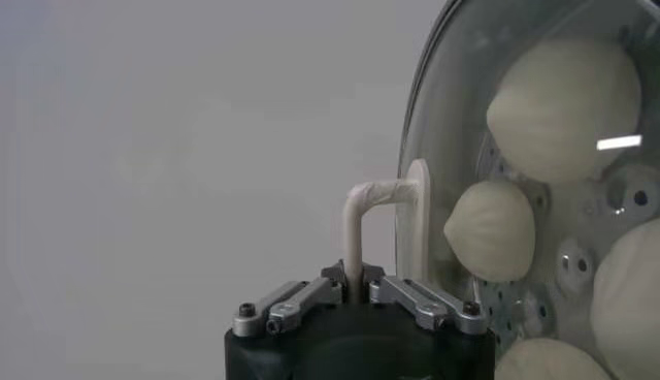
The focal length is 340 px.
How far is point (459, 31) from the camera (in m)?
0.21
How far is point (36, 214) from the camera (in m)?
0.48
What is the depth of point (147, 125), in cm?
48.7
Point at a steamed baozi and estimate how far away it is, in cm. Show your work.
Pixel: (491, 231)
Edges: (489, 181), (489, 281)
Apparent span = 281 - 181 = 100 px
True span: about 7.1 cm
Depth = focal length * true span / apparent span = 340 * 7.1 / 100 = 24.1 cm
